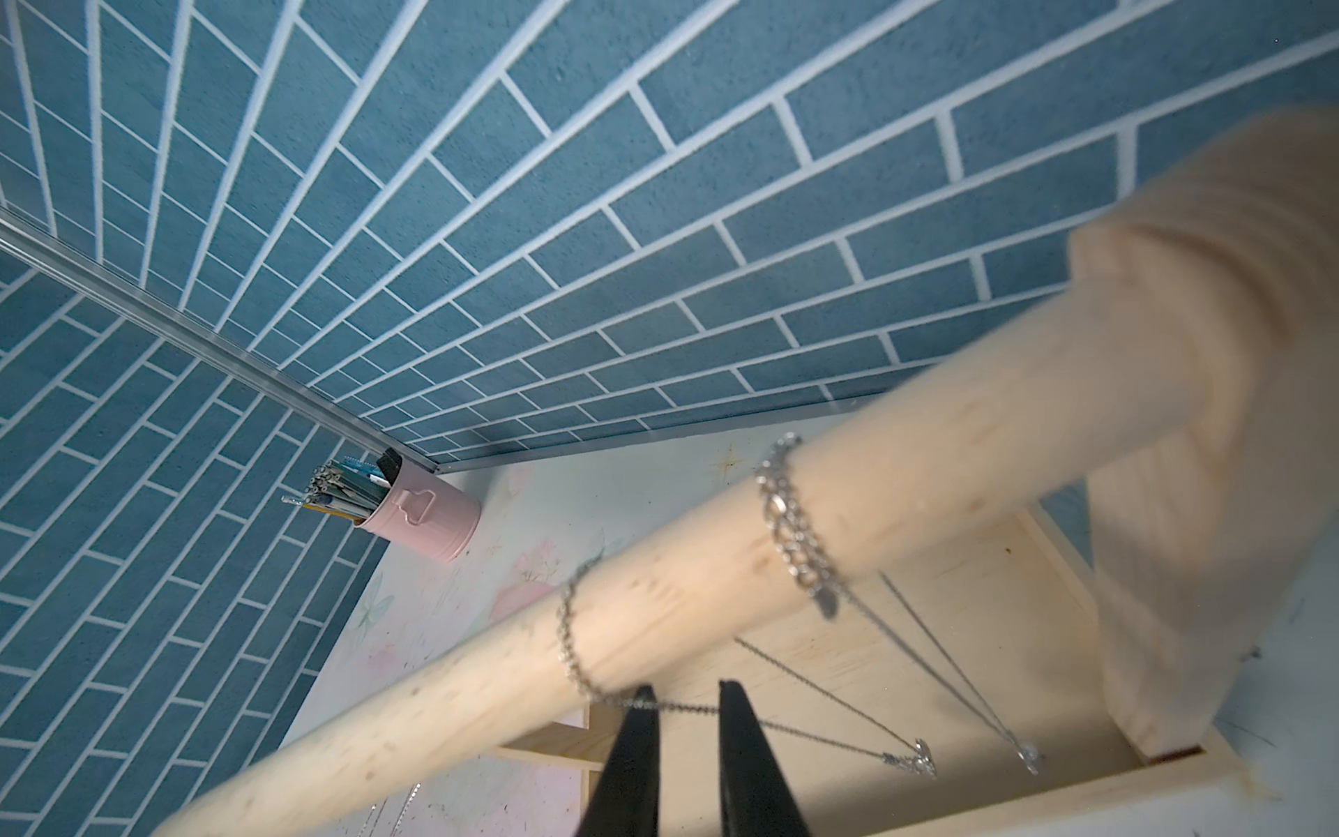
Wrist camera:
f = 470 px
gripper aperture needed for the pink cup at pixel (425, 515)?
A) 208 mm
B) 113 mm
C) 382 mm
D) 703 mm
B) 113 mm

